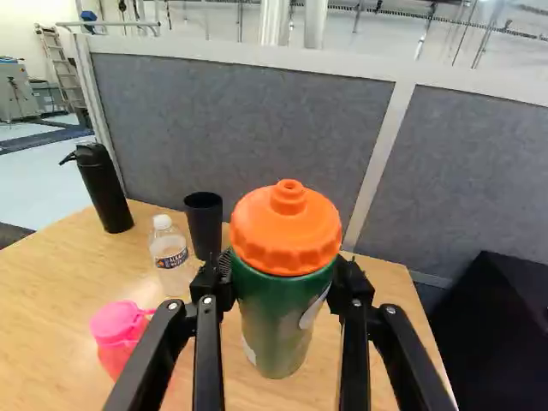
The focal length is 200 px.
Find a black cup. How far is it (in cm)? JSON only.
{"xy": [204, 224], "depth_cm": 47.8}
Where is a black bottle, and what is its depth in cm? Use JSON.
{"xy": [105, 191], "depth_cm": 53.2}
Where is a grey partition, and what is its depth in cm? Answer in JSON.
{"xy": [239, 129], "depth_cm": 57.0}
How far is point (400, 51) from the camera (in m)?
4.08
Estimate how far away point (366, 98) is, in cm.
46.9
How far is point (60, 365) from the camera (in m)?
0.31
